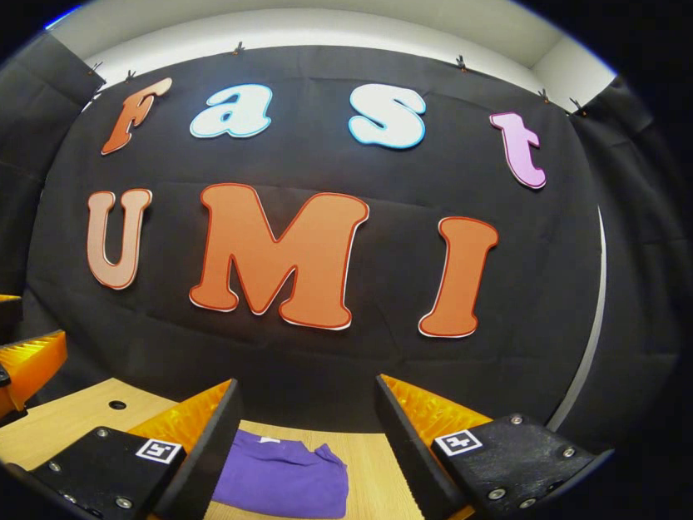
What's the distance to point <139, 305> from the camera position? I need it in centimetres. That's 49.9 centimetres.
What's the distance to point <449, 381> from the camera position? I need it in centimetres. That's 59.3 centimetres.
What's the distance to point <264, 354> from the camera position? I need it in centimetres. That's 53.8 centimetres.
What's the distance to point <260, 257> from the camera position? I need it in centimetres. That's 50.3 centimetres.
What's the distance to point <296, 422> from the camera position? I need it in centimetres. That's 58.9 centimetres.
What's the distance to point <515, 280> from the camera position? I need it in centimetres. That's 57.0 centimetres.
